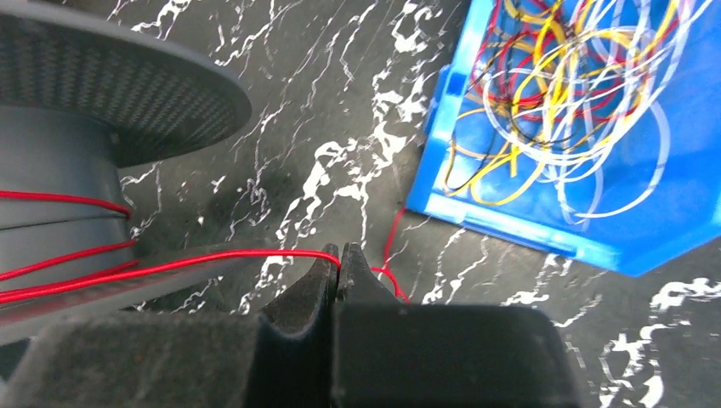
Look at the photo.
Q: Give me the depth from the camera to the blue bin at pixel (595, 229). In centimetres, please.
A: 25.9 cm
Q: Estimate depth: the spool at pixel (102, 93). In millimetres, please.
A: 121 mm
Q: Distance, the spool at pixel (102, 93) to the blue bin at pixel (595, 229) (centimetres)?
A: 29.2 cm
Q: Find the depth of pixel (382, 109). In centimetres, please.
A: 30.1 cm
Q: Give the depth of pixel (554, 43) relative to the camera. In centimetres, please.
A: 27.1 cm
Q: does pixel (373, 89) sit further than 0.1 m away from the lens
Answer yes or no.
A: yes
